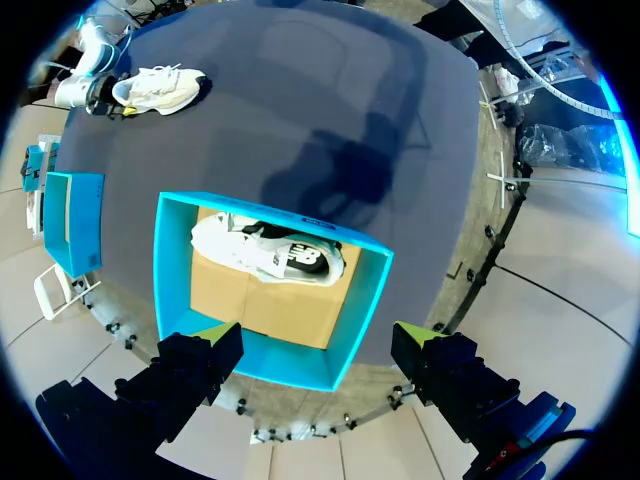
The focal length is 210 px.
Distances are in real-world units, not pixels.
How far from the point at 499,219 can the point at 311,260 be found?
5.643 ft

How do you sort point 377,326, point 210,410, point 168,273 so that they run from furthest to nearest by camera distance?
point 210,410, point 377,326, point 168,273

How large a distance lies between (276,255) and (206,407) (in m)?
2.115

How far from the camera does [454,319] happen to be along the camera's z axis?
1.388 meters

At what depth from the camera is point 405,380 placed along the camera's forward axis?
1.522 meters

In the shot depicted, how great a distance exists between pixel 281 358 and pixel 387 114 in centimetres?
57.3

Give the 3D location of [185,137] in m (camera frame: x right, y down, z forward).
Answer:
(-0.301, -0.244, 0.365)

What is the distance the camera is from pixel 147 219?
1.309 feet

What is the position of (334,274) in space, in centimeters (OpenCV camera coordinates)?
(2.4, 4.4, 31.5)

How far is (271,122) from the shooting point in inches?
14.62

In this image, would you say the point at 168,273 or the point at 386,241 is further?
the point at 386,241

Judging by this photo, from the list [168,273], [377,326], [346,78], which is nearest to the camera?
[168,273]

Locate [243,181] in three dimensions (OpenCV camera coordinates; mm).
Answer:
(-151, -128, 395)

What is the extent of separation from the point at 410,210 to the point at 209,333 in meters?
0.433

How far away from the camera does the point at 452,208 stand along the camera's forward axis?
42.1 centimetres

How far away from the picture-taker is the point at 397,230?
1.401 feet

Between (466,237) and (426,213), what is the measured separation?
1.177 meters

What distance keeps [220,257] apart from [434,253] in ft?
1.483

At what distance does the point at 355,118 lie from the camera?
1.232 feet

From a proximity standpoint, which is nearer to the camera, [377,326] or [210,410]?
[377,326]

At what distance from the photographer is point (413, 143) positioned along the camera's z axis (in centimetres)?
38.9

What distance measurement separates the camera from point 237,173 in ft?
1.282

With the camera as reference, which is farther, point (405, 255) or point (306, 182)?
point (405, 255)
